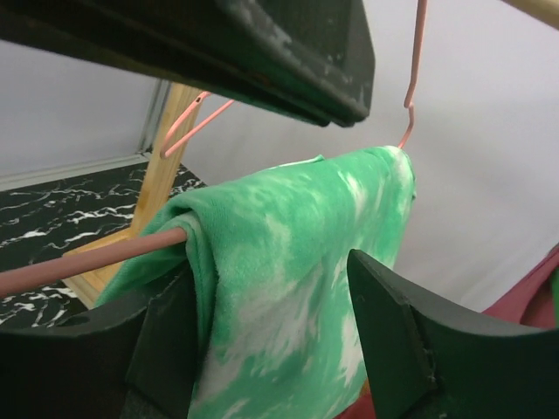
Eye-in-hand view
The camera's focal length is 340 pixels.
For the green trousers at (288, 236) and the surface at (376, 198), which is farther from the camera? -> surface at (376, 198)
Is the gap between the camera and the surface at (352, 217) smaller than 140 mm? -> nope
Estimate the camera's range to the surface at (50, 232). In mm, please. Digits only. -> 556
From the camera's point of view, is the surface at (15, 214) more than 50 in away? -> nope
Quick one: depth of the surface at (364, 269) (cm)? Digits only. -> 12.1
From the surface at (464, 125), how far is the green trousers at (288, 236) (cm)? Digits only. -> 53.9
